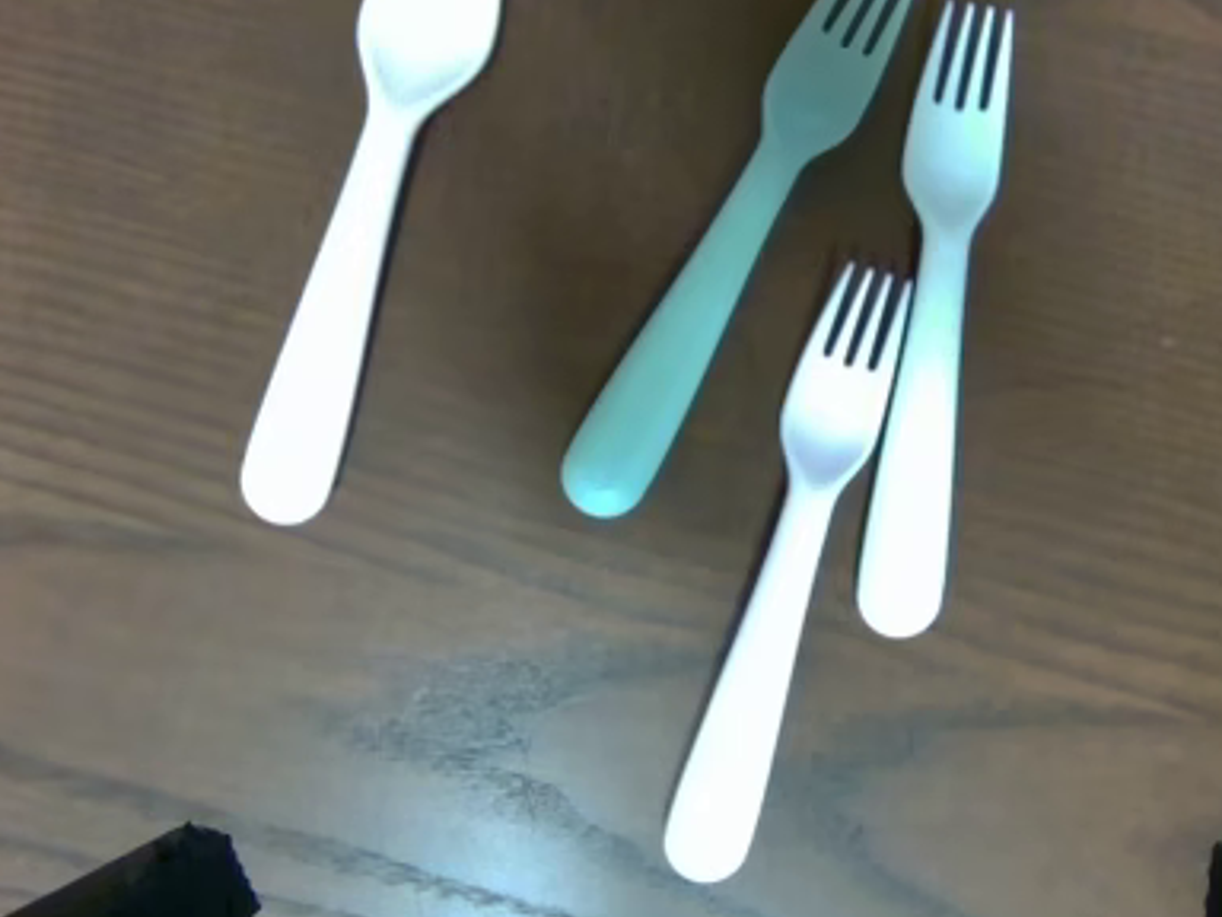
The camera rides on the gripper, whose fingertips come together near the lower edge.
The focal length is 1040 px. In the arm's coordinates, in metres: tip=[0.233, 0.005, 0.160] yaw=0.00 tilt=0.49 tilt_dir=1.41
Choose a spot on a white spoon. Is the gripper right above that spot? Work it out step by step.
White spoon: pixel (431, 14)
Going straight down, the gripper lands at: (655, 667)
Offset right in the image ≈ -0.058 m
Offset up in the image ≈ 0.163 m
Image right, in the arm's axes = (cos(yaw), sin(yaw)) = (cos(0.00), sin(0.00)) = (1.000, 0.000)
Image up, in the arm's axes = (-sin(yaw), cos(yaw)) = (0.000, 1.000)
Move = offset right · image right + offset up · image up = -0.058 · (1.000, 0.000) + 0.163 · (0.000, 1.000) = (-0.058, 0.163) m
Target = tip + move = (0.233, 0.005) + (-0.058, 0.163) = (0.175, 0.168) m
Distance to move = √((-0.058)² + 0.163²) = 0.173 m
Lined up (within 0.02 m)? 0.173 ≥ 0.02, so no
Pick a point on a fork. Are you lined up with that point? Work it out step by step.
Fork: pixel (841, 386)
Going straight down, the gripper lands at: (655, 667)
Offset right in the image ≈ 0.047 m
Offset up in the image ≈ 0.072 m
Image right, in the arm's axes = (cos(yaw), sin(yaw)) = (cos(0.00), sin(0.00)) = (1.000, 0.000)
Image up, in the arm's axes = (-sin(yaw), cos(yaw)) = (0.000, 1.000)
Move = offset right · image right + offset up · image up = 0.047 · (1.000, 0.000) + 0.072 · (0.000, 1.000) = (0.047, 0.072) m
Target = tip + move = (0.233, 0.005) + (0.047, 0.072) = (0.280, 0.077) m
Distance to move = √(0.047² + 0.072²) = 0.086 m
Lined up (within 0.02 m)? 0.086 ≥ 0.02, so no
